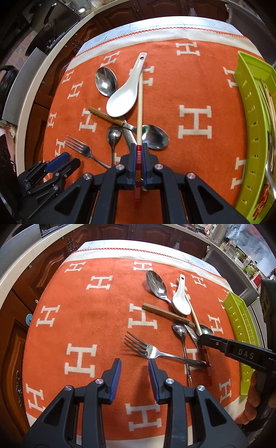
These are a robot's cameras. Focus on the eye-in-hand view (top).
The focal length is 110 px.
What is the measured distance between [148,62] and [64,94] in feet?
0.81

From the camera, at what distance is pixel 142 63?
157 millimetres

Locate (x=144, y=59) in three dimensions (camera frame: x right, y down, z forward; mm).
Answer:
(10, -99, 157)

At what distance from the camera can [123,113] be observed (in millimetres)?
140

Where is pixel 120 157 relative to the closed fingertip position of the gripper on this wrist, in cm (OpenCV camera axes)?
(-2.7, 1.8, 1.1)

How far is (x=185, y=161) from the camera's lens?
0.367 ft

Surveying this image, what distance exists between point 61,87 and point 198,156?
39.1cm

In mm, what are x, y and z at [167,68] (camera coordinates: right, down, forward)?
(49, -84, 158)

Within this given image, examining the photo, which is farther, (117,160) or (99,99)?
(99,99)

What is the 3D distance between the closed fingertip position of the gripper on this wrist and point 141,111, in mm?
49

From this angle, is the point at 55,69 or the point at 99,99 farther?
the point at 55,69

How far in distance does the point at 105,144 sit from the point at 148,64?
0.16m

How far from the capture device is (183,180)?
65mm

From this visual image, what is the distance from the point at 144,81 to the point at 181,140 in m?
0.11

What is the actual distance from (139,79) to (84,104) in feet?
0.40

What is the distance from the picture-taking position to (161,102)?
0.14 meters

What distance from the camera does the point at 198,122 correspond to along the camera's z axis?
120 millimetres

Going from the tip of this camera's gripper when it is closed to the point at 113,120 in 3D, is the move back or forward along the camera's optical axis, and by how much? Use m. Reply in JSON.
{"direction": "forward", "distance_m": 0.021}

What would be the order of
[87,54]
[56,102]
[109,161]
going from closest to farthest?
[109,161] < [56,102] < [87,54]

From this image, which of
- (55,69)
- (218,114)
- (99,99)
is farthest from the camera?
(55,69)

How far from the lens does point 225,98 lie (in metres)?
0.11

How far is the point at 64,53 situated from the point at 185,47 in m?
0.54

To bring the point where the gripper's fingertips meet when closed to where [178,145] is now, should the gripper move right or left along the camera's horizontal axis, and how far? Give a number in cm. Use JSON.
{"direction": "right", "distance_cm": 4.8}

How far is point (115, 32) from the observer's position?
28.2cm

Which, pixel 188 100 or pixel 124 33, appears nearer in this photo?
pixel 188 100

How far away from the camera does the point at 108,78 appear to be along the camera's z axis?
0.572ft

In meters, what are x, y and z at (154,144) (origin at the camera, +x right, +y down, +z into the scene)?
(0.020, 0.033, 0.127)
